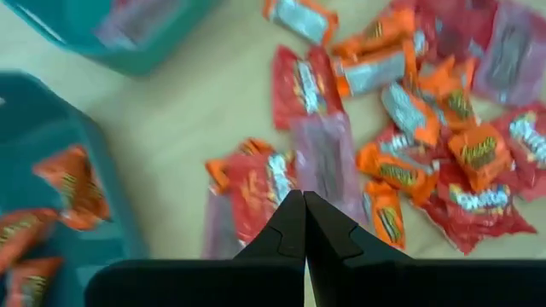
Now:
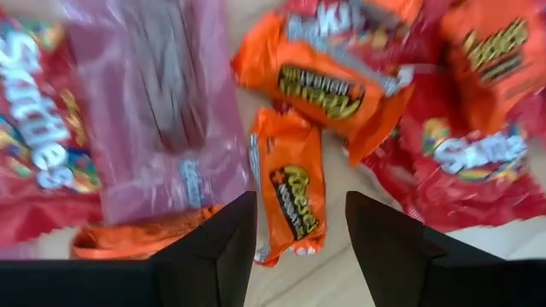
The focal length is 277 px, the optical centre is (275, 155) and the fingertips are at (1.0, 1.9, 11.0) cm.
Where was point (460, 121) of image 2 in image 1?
[467, 185]
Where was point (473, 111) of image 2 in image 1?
[471, 180]
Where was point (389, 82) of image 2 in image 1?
[428, 168]
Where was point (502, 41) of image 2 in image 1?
[482, 147]
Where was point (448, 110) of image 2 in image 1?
[460, 179]
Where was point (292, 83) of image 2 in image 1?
[385, 172]
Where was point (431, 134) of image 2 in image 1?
[453, 191]
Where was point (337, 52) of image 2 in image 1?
[403, 157]
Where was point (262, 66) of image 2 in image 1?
[371, 164]
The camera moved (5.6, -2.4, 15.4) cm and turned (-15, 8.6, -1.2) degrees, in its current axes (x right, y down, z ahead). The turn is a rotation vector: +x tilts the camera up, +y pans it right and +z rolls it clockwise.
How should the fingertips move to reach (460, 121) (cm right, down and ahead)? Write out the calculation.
Same point in image 1: (467, 185)
Lens distortion: small
Without the rotation = (467, 185) rotated by (15, -8.6, 1.2) degrees = (412, 116)
Disparity in x = 412 - 460 = -48 px
Pixels from centre = 412 - 275 = 137 px
Depth = (focal length · move right - pixels from centre · move ahead) / disparity = (277 · 5.6 - 137 · 15.4) / (-48) = (1551.2 - 2109.8) / (-48) = -558.6 / (-48) = 11.6 cm
Right of the camera = (x - centre x) · depth / focal length = (460 - 275) · 11.6 / 277 = 7.7 cm
Down from the camera = (y - centre y) · depth / focal length = (121 - 155) · 11.6 / 277 = -1.4 cm
From the fingertips = (right, down, depth) - fingertips = (7.7, -1.4, 11.6) - (1.0, 1.9, 11.0) = (6.7, -3.3, 0.6) cm
Would the fingertips close on that exact spot? no
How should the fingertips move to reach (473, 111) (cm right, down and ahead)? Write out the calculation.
Same point in image 1: (471, 180)
Lens distortion: small
Without the rotation = (471, 180) rotated by (15, -8.6, 1.2) degrees = (416, 111)
Disparity in x = 416 - 473 = -57 px
Pixels from centre = 416 - 275 = 141 px
Depth = (focal length · move right - pixels from centre · move ahead) / disparity = (277 · 5.6 - 141 · 15.4) / (-57) = (1551.2 - 2171.4) / (-57) = -620.2 / (-57) = 10.9 cm
Right of the camera = (x - centre x) · depth / focal length = (473 - 275) · 10.9 / 277 = 7.8 cm
Down from the camera = (y - centre y) · depth / focal length = (111 - 155) · 10.9 / 277 = -1.7 cm
From the fingertips = (right, down, depth) - fingertips = (7.8, -1.7, 10.9) - (1.0, 1.9, 11.0) = (6.8, -3.6, -0.1) cm
Would the fingertips close on that exact spot? no
